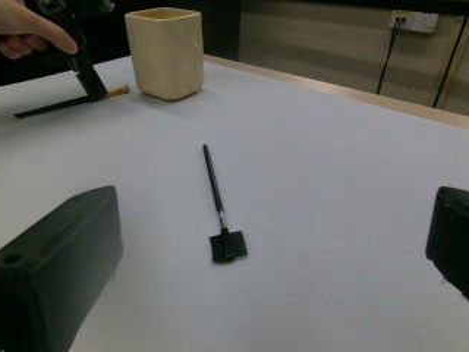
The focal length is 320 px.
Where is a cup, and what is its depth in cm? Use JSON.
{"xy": [163, 30], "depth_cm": 39.7}
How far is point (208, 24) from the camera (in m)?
1.333
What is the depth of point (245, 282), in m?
0.210
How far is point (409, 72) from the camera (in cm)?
137.0
